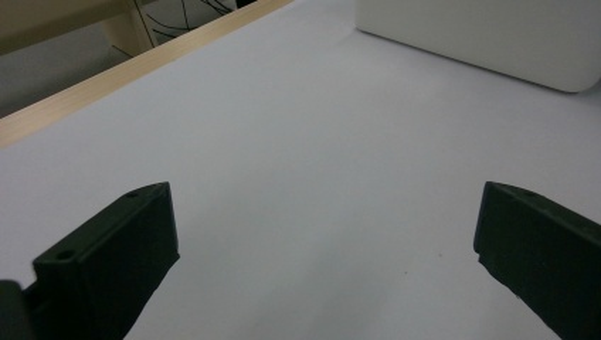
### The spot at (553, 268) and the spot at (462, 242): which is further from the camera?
the spot at (462, 242)

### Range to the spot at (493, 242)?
8.7 cm

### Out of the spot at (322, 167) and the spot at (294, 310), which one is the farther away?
the spot at (322, 167)

